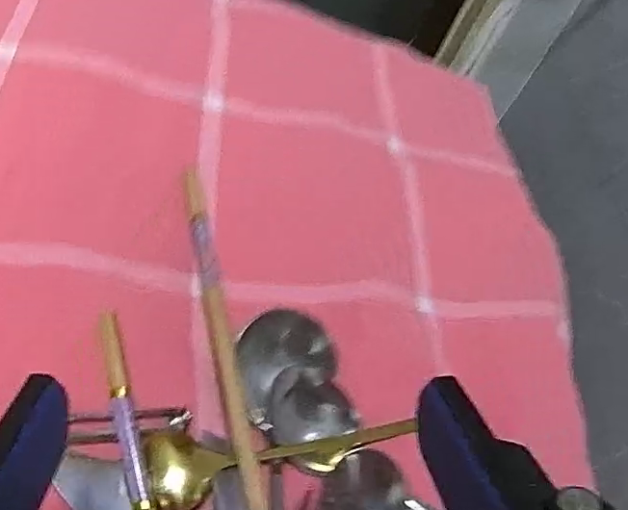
Depth of the point at column 128, row 103 minus depth of the point at column 90, row 398 in cm?
Answer:
By about 7.0 cm.
How far into the scene is the point at column 514, row 457, counting from the camera in cm?
Answer:
Roughly 9.0 cm.
Tell me the distance from the camera to the point at column 201, row 374. Measure in cm.
Answer:
That's 21.5 cm.
depth from camera for the point at column 325, row 288
Measure in cm.
Answer:
It's about 25.8 cm away.
Give me the direct distance from the point at column 201, row 374 to the point at column 325, row 288. Measure in cm.
Answer:
7.0 cm
Calculate the distance from the point at column 252, row 326 to the point at column 90, row 398. Measure in cm.
Answer:
Just about 6.6 cm.
